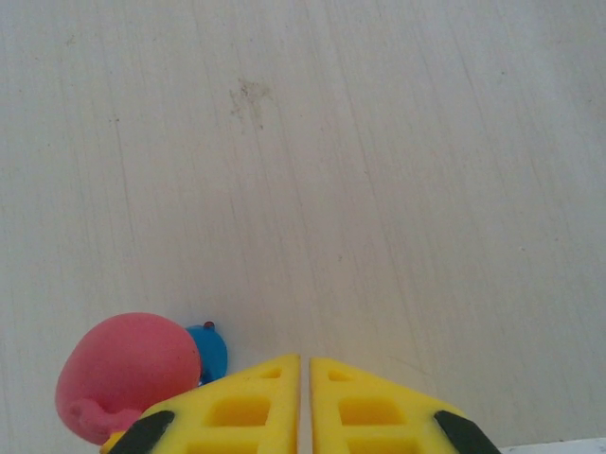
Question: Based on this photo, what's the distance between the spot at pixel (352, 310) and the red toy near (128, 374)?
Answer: 2.2 inches

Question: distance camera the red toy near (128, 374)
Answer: 3.1 inches

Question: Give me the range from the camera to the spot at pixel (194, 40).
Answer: 4.8 inches

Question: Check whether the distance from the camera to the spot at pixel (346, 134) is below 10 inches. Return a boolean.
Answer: true

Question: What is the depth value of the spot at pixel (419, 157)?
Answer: 4.0 inches

